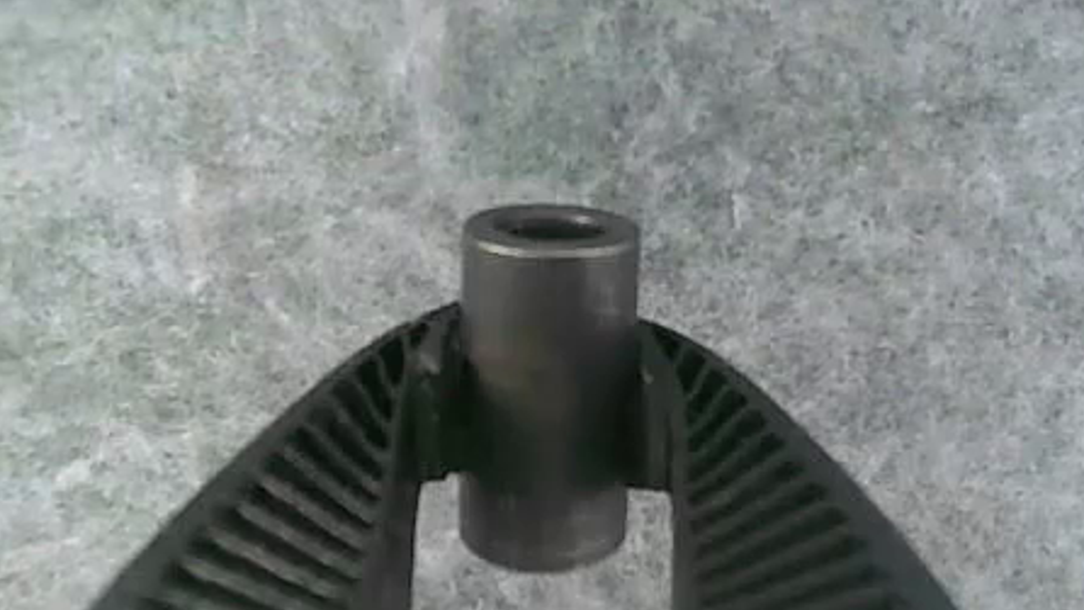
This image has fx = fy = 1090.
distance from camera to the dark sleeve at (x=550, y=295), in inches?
4.6 inches.
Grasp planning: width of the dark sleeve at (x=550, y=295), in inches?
0.8 inches.
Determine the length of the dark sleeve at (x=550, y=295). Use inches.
1.6 inches.
